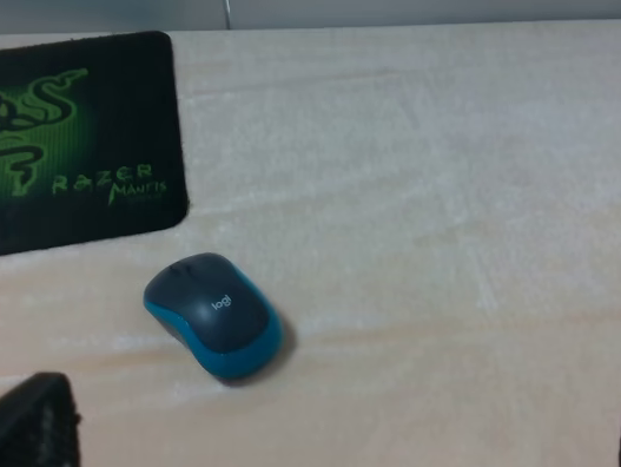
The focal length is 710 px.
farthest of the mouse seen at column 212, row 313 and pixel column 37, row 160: pixel column 37, row 160
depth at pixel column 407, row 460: 36.8 centimeters
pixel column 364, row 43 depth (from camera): 64.1 centimeters
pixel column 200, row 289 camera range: 40.8 centimeters
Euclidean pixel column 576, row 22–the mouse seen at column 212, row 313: 45.1 centimeters
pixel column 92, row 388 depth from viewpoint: 40.9 centimeters
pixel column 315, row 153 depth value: 53.8 centimeters
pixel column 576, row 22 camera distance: 64.5 centimeters
